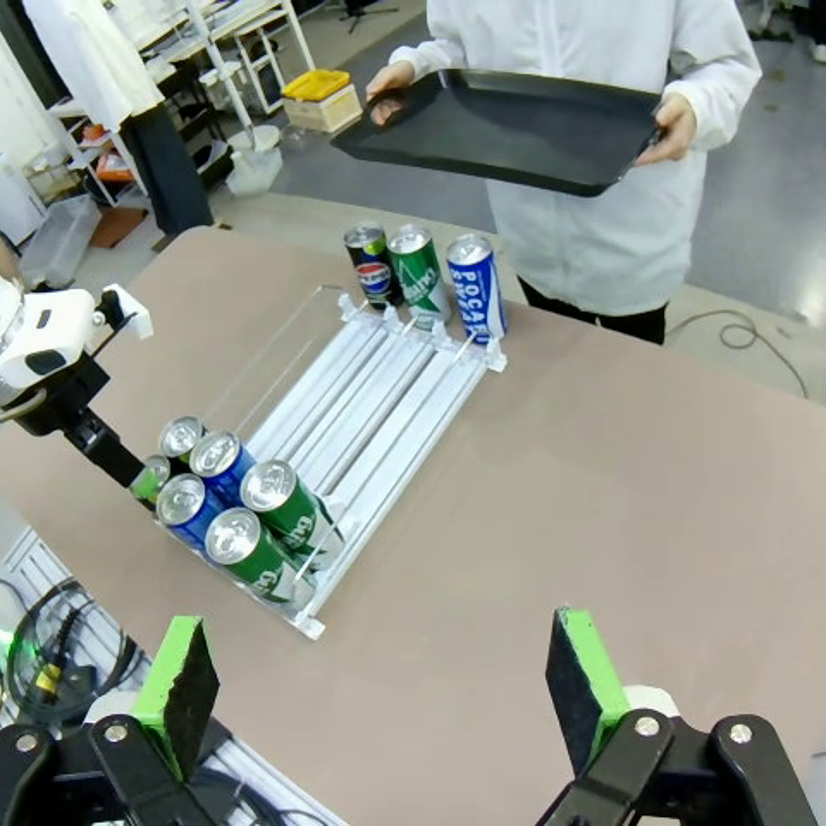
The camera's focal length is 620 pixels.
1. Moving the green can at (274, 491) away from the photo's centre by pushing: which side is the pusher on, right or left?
right
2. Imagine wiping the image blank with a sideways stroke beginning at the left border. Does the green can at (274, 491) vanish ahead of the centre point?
yes
